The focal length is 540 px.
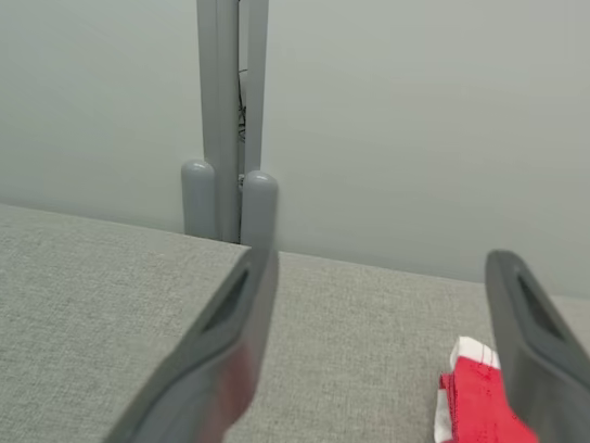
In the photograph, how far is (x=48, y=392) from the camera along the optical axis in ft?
0.801

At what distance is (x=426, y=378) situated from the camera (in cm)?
26.4

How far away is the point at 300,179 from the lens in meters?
0.608

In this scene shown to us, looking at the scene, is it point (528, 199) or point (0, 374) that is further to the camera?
point (528, 199)

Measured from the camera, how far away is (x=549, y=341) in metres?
0.076

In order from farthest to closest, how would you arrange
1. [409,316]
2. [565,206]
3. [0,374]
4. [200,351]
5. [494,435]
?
[565,206] → [409,316] → [0,374] → [494,435] → [200,351]

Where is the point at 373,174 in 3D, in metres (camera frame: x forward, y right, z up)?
(0.579, 0.087, 0.053)

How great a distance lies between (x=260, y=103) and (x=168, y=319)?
32.7 centimetres

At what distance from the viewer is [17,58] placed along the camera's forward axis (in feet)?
1.931

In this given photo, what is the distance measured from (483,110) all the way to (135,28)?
1.134 feet

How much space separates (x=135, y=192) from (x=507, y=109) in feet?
1.421

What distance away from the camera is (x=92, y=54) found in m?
0.567

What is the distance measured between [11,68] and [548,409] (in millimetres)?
646

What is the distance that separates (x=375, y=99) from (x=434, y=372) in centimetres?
32.9

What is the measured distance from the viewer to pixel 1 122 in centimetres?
64.2

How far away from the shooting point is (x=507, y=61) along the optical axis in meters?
0.469

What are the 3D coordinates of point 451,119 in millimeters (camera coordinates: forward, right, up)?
(517, 158, 103)

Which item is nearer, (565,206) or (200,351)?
(200,351)

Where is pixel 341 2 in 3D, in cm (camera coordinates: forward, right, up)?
(48.0, 4.2, 19.7)

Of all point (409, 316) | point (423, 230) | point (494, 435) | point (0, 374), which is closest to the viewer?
point (494, 435)

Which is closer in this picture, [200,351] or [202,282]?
[200,351]

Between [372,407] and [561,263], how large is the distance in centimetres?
44.4

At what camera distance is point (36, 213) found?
0.365m
